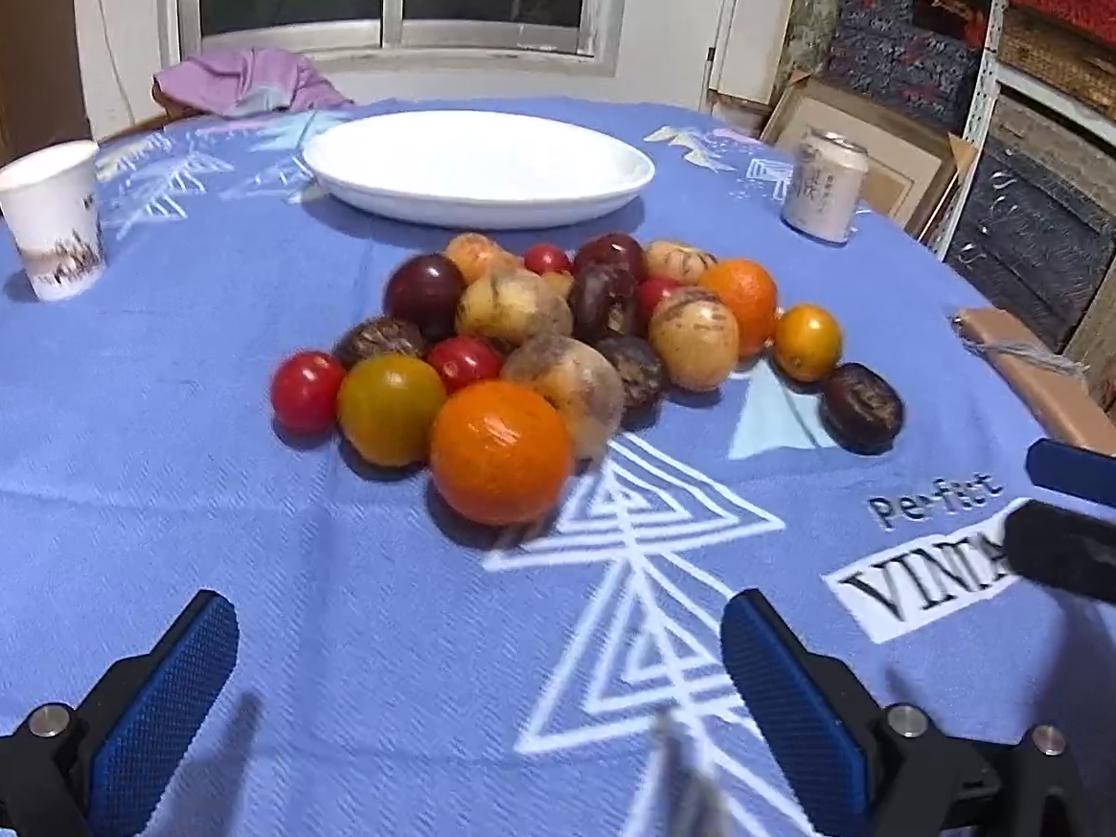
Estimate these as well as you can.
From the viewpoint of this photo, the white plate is 439mm away.
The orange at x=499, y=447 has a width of 43mm.
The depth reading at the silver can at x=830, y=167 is 379mm.
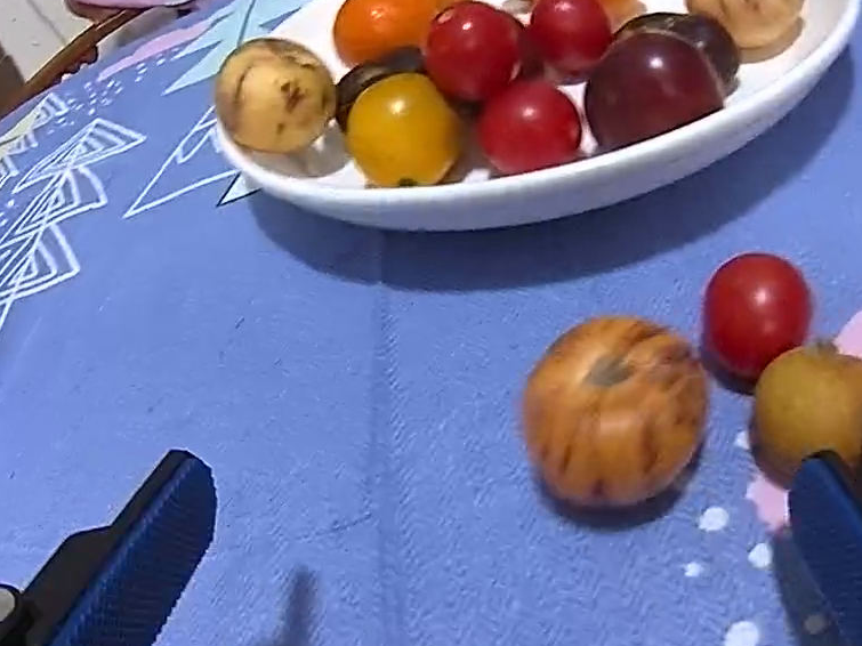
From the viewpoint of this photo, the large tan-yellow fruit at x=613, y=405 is 130mm away.
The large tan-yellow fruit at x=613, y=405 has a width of 36mm.
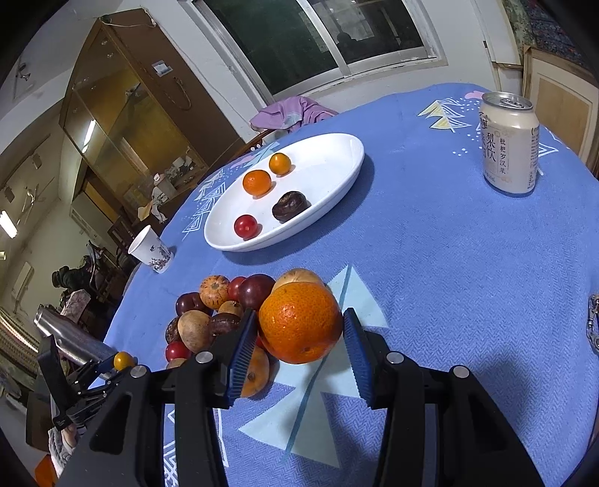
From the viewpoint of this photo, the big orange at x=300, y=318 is 104mm away.
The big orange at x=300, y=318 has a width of 42mm.
